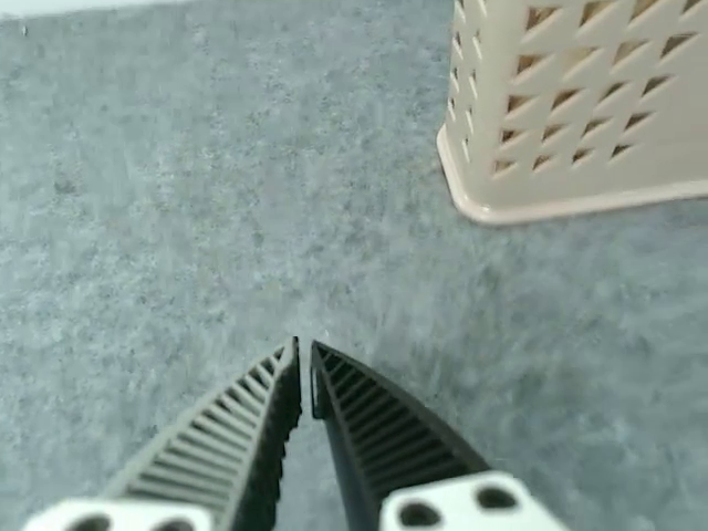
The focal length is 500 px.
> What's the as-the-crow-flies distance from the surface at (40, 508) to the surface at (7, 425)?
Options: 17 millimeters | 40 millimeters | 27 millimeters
40 millimeters
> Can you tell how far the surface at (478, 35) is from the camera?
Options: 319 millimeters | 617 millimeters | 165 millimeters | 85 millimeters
165 millimeters
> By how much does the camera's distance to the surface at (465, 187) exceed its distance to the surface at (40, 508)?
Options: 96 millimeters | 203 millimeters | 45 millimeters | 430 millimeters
45 millimeters
